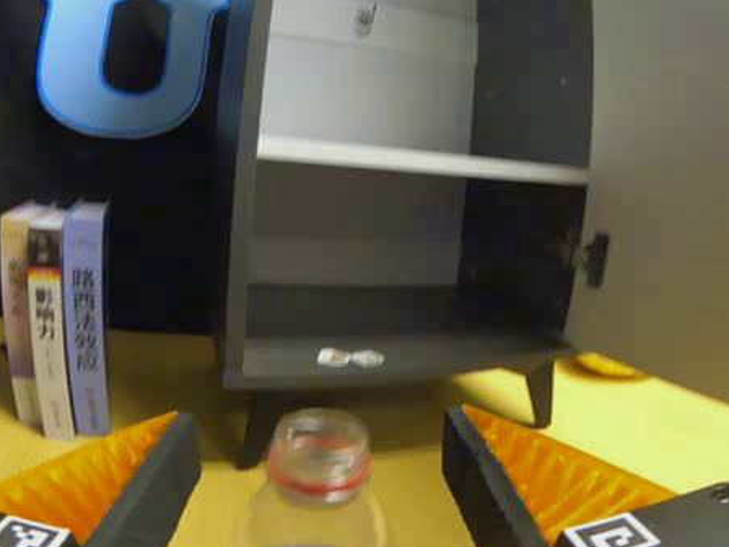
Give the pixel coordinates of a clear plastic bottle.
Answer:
(308, 546)

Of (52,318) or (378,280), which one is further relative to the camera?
(378,280)

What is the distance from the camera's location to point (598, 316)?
0.49 m

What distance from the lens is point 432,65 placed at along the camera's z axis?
2.209 feet

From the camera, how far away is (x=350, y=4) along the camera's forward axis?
1.998 feet

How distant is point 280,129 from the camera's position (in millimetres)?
634

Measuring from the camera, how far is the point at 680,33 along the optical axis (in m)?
0.35

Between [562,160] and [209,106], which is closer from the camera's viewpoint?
[562,160]

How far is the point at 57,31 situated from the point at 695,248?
862 mm

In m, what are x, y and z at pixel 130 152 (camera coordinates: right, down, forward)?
(-0.348, -0.195, 0.698)

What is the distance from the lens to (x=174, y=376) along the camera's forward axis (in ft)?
2.11

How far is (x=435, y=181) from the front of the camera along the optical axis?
0.70m

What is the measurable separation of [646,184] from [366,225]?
1.201ft

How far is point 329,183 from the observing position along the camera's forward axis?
651 millimetres

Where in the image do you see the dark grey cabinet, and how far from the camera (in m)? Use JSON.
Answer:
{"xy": [404, 69], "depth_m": 0.661}

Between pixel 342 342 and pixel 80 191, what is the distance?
0.48 meters

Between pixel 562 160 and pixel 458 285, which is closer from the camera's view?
pixel 562 160

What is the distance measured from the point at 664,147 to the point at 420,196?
35.6 centimetres

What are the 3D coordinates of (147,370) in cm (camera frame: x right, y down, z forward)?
(-28.3, 15.8, 64.5)
